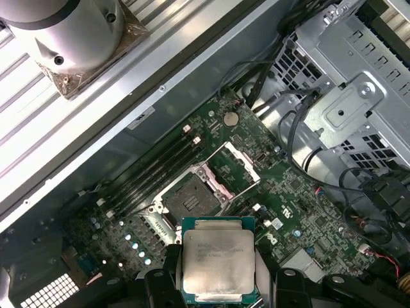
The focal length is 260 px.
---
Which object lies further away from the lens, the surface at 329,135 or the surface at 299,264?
the surface at 299,264

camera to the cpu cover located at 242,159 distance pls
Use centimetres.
33.7cm

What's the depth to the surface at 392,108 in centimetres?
26.2cm

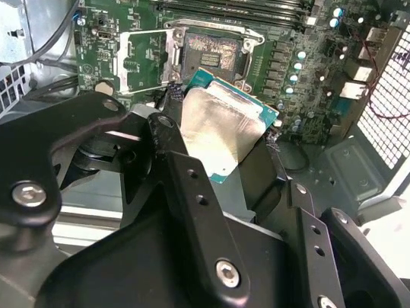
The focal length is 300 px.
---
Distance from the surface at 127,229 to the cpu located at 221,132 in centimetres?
7.8cm

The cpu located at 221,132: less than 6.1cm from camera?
no

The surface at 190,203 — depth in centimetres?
7.6cm

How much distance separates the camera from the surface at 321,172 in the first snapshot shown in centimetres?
35.3cm

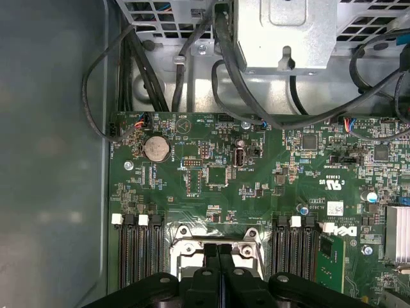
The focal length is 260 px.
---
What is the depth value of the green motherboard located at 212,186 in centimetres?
20.6cm

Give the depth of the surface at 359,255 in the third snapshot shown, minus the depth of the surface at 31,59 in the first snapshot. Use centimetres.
-18.6cm

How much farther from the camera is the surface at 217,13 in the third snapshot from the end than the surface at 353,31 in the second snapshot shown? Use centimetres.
9.1cm

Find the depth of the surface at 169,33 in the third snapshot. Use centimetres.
20.3cm

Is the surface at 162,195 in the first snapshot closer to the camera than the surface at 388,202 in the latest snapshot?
no

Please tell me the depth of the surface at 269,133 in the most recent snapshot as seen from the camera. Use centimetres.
20.5cm

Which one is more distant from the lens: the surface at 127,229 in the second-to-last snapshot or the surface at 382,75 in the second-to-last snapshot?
the surface at 382,75 in the second-to-last snapshot

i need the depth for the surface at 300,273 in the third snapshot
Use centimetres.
20.2cm

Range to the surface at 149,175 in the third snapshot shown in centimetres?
20.7cm

